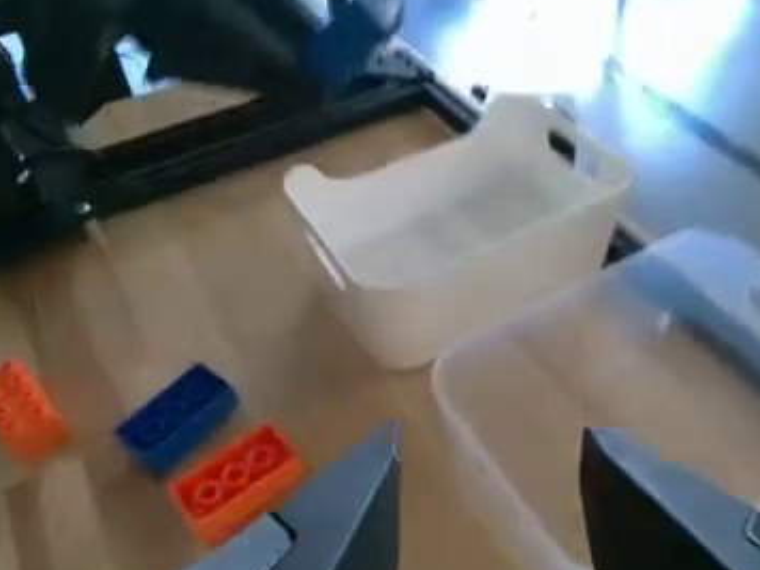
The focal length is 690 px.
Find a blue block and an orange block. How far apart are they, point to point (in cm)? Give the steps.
Blue block: at (191, 408), depth ~ 39.9 cm
Orange block: at (238, 483), depth ~ 36.6 cm
Difference in the image plane ~ 5.1 cm
Depth difference = 39.9 - 36.6 = 3.3 cm
Straight-line distance = sqrt(difference in the image plane**2 + depth difference**2) = sqrt(5.1**2 + 3.3**2) = 6.1 cm
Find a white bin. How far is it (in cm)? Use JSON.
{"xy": [688, 353], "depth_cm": 43.8}
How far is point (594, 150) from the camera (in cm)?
46.4
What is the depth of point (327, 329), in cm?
46.7
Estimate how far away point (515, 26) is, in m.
2.69
